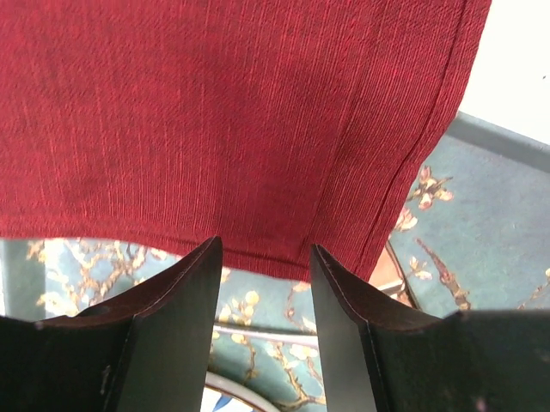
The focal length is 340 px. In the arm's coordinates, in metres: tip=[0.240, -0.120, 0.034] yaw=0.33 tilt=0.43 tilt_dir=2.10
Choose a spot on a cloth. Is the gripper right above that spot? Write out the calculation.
Cloth: pixel (271, 126)
Where the gripper would land: (266, 238)
Offset right in the picture ≈ 0.004 m
Offset up in the picture ≈ 0.055 m
Picture right, in the arm's axes = (cos(yaw), sin(yaw)) = (cos(0.33), sin(0.33)) = (0.946, 0.324)
Picture up, in the arm's axes = (-sin(yaw), cos(yaw)) = (-0.324, 0.946)
Move = offset right · picture right + offset up · picture up = 0.004 · (0.946, 0.324) + 0.055 · (-0.324, 0.946) = (-0.014, 0.053) m
New position = tip + move = (0.240, -0.120) + (-0.014, 0.053) = (0.226, -0.067) m
Length of the move = √((-0.014)² + 0.053²) = 0.055 m
Lined up (within 0.02 m)? 0.055 ≥ 0.02, so no
